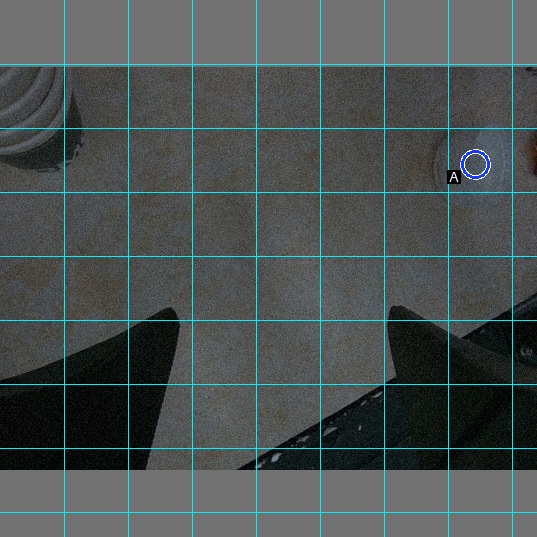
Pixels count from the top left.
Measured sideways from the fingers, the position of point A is 20.9cm to the right.
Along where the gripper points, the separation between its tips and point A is 25.9cm.
